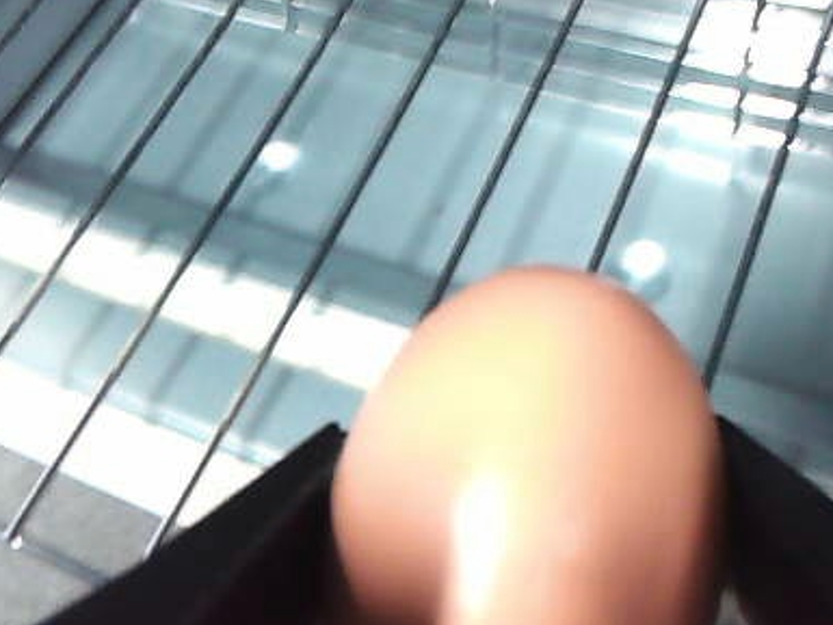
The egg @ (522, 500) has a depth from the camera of 9 cm.
